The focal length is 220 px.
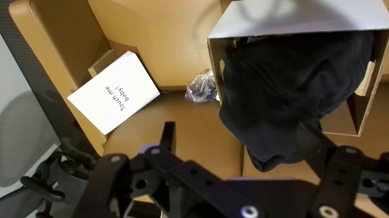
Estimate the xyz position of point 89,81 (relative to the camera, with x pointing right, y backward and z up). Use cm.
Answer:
(-40.1, -84.2, 10.5)

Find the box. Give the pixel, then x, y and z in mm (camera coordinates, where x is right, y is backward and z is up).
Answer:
(292, 18), at (233, -542, 223)

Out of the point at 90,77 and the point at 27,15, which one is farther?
the point at 90,77

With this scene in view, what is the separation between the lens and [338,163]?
0.10m

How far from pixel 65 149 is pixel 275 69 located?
2.50 metres

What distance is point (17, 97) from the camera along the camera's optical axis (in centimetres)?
184.4

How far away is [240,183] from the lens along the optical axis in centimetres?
9.8

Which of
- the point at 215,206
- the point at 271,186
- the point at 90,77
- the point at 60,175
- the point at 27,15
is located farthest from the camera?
the point at 60,175

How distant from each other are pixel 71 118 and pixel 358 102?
2.15 metres

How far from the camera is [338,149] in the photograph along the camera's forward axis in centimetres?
12.0

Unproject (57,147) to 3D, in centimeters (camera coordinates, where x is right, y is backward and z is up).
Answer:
(-143.7, -231.4, -40.0)

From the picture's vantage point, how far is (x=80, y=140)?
87.34 inches

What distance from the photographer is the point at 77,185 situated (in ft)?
5.08

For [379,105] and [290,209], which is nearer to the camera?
[290,209]

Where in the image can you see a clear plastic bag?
(202, 88)

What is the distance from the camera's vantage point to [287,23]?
52.4 centimetres

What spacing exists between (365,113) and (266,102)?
0.875 feet

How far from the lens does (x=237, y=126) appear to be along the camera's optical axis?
61.0cm

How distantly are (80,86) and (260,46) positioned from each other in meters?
0.67
